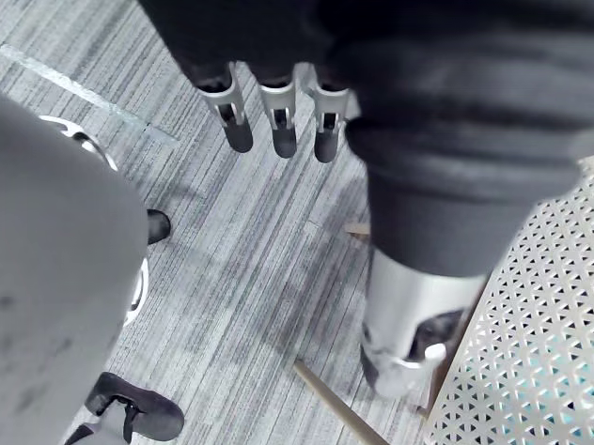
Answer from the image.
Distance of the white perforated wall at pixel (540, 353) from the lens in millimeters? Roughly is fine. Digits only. 228
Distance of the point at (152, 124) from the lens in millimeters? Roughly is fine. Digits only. 574
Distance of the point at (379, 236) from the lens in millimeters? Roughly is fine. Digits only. 63
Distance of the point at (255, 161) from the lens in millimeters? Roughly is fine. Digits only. 645
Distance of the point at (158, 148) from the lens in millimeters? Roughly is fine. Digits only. 576
